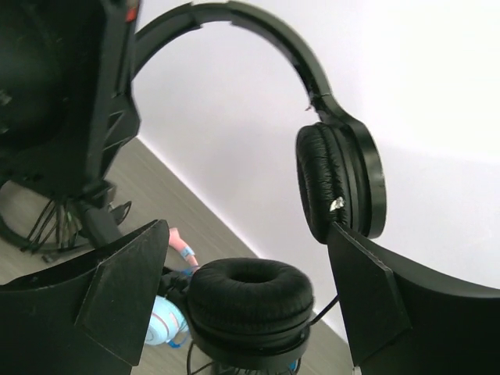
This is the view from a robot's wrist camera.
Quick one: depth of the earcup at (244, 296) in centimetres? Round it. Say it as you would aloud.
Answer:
fourteen centimetres
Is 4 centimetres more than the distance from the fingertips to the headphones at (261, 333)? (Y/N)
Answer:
N
